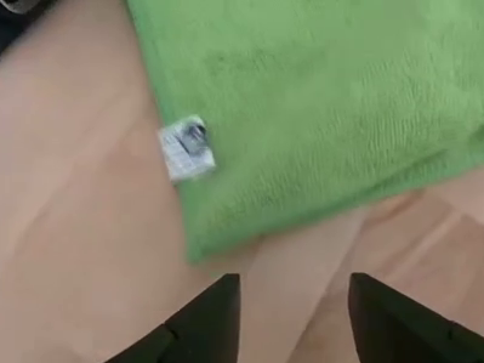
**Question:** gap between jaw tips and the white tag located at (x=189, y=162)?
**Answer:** 6.2 cm

